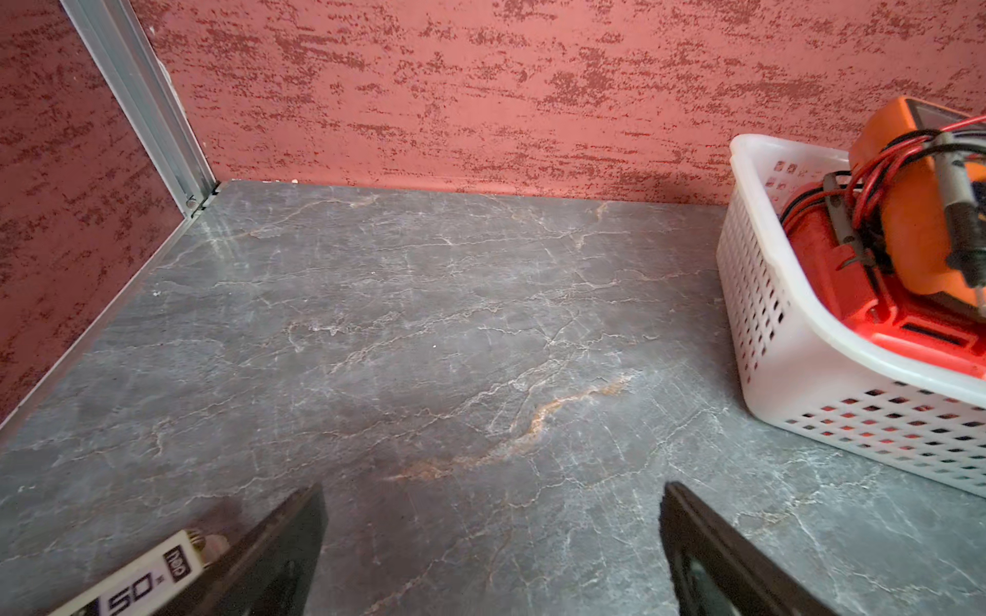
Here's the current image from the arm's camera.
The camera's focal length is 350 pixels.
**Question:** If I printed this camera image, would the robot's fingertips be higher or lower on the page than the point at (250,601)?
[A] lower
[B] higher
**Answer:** B

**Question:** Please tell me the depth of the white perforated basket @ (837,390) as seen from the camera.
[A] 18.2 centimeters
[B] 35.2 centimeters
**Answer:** A

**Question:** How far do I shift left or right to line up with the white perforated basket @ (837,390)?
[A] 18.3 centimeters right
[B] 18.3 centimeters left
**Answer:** A

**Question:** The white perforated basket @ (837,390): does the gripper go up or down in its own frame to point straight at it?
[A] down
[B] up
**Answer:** A

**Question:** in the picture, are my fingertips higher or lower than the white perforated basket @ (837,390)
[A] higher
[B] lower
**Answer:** B

